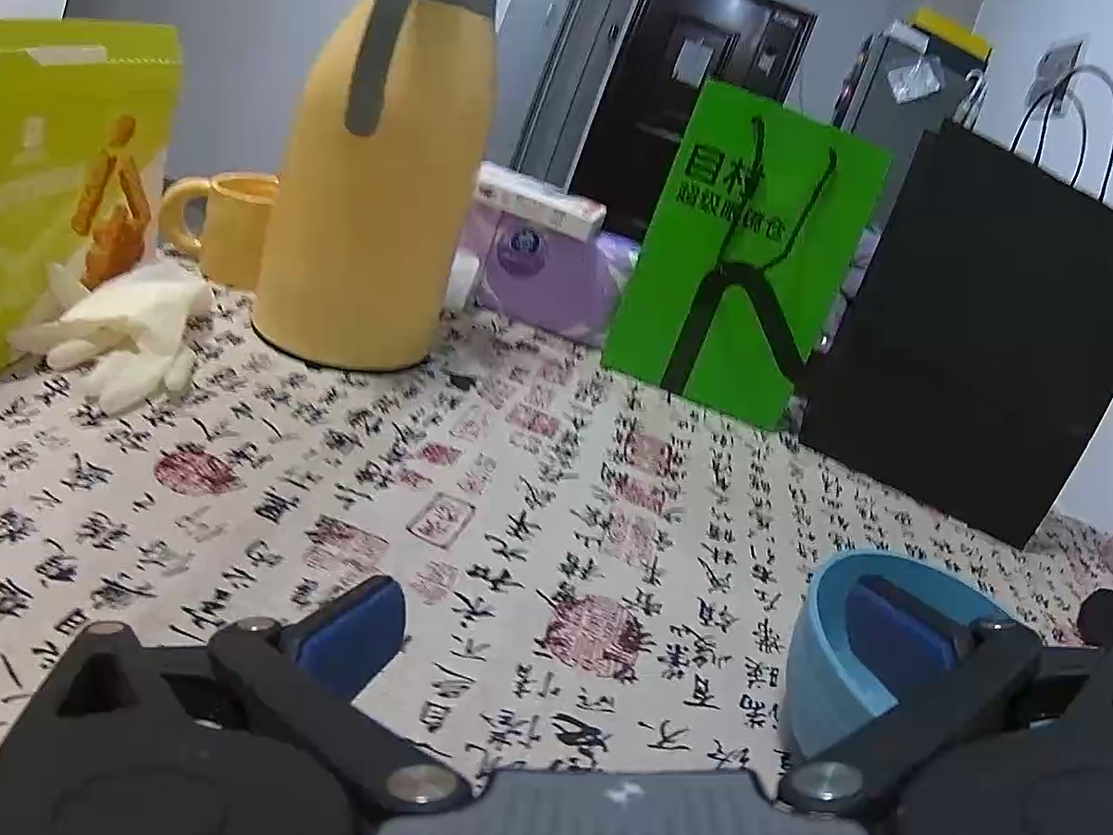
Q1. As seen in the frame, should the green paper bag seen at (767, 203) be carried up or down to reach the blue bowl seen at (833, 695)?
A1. down

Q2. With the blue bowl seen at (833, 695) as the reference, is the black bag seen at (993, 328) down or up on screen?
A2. up

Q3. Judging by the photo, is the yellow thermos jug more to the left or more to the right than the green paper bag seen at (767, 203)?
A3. left

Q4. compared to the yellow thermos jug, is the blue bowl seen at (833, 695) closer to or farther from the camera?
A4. closer

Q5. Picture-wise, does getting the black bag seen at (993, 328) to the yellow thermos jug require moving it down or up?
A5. up

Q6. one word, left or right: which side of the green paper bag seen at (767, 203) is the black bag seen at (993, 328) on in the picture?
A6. right

